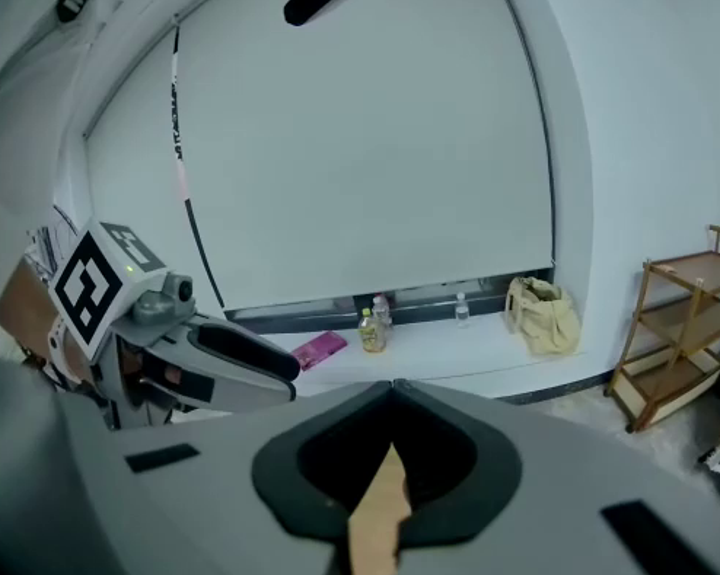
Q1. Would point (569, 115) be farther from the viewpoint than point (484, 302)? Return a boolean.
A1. False

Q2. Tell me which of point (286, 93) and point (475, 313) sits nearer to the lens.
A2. point (286, 93)

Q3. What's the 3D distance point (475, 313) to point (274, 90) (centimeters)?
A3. 139.3

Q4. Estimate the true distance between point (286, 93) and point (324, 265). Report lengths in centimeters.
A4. 76.6

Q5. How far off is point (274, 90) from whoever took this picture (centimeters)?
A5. 73.0

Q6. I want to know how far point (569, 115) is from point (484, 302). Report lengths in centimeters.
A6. 88.6

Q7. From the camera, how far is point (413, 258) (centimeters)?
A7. 87.2

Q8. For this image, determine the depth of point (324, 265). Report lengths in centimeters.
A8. 96.9

